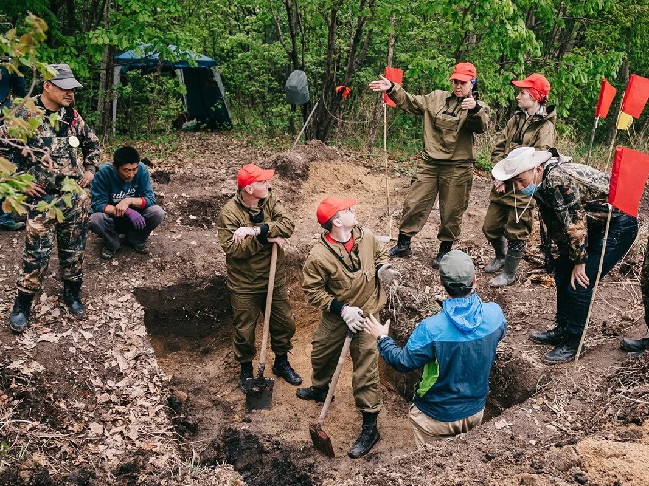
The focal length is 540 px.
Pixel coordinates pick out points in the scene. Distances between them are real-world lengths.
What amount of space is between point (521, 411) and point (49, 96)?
4.63m

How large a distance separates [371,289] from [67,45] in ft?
24.0

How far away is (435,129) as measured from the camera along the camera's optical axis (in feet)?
19.7

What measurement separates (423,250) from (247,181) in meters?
2.80

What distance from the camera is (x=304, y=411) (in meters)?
5.49

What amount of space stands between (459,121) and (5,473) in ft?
16.9

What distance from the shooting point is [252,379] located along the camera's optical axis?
5532mm

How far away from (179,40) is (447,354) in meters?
7.93

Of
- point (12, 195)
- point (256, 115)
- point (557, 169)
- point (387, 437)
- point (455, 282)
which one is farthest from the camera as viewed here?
point (256, 115)

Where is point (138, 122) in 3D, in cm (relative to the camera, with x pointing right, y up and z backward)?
(-411, 267, -1198)

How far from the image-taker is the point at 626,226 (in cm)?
430

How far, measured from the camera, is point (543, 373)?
4.61 meters

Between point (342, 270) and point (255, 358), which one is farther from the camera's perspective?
point (255, 358)

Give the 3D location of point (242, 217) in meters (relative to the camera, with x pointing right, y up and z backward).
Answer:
(-0.76, 0.24, -5.02)

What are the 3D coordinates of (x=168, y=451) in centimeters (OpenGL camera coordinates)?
(-125, -167, -435)

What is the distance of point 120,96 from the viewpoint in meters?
11.1

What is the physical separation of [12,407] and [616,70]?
1077 centimetres

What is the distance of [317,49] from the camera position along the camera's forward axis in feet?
39.3

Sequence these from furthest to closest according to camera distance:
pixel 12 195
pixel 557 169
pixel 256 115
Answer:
pixel 256 115 → pixel 557 169 → pixel 12 195

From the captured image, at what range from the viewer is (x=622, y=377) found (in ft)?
14.1

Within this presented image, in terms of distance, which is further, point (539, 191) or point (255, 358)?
point (255, 358)

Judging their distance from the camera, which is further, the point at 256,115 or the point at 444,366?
the point at 256,115

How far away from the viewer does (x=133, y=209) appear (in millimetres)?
6090
